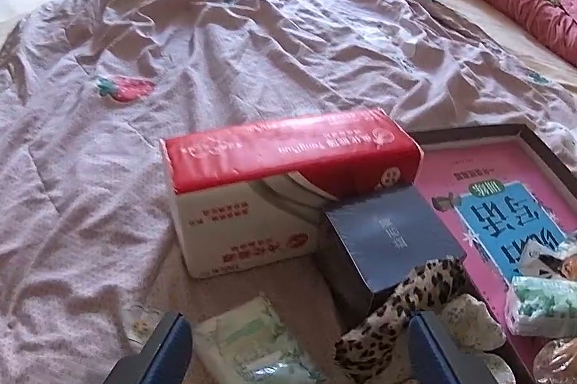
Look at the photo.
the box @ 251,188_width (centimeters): 10.0
